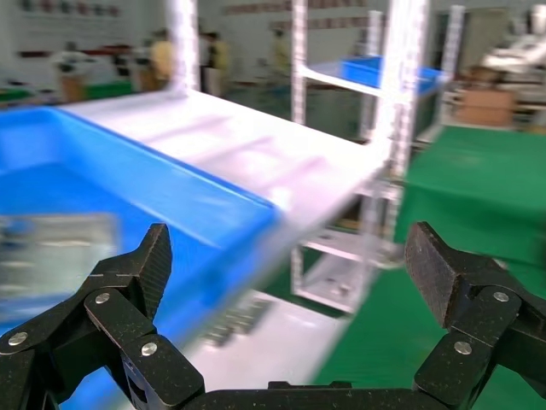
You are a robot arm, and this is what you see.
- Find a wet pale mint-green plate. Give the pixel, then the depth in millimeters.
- I can't tell, because I don't see any wet pale mint-green plate.
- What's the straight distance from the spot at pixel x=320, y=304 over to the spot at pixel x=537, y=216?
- 1133 mm.
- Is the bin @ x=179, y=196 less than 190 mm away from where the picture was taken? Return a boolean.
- False
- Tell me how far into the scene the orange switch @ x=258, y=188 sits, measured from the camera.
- The camera can't see the orange switch from here.
